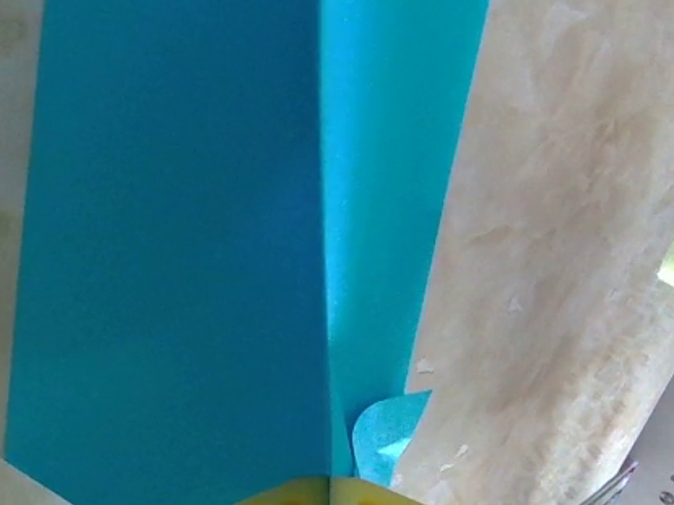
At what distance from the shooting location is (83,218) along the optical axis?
0.089m

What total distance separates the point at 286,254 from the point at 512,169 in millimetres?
120

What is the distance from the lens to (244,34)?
0.271 feet

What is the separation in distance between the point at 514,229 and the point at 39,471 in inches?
6.15

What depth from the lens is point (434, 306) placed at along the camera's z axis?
193mm

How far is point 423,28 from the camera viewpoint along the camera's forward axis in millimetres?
128

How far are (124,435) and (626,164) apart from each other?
0.226 meters

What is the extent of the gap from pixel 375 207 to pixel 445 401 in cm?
12.0

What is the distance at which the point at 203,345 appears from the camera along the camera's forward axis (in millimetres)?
93

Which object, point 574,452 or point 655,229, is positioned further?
point 574,452

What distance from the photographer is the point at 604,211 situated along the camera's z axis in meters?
0.264

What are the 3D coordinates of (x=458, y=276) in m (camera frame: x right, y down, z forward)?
(0.037, 0.008, 0.196)

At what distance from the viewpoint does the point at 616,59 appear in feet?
0.679

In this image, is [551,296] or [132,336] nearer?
[132,336]

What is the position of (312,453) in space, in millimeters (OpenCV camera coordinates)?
(-4, 31, 96)

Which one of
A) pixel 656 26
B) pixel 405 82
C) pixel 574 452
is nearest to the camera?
pixel 405 82

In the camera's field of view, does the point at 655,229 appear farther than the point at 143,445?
Yes

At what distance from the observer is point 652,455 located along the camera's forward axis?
671 millimetres

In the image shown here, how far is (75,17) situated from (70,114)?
12 mm

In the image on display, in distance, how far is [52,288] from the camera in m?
0.093

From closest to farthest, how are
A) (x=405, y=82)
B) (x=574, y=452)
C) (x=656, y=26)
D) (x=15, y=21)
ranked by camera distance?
(x=15, y=21) → (x=405, y=82) → (x=656, y=26) → (x=574, y=452)

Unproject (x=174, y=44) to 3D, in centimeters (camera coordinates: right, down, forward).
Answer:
(-2.1, -2.6, 8.2)

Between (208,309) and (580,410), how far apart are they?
35.3 cm
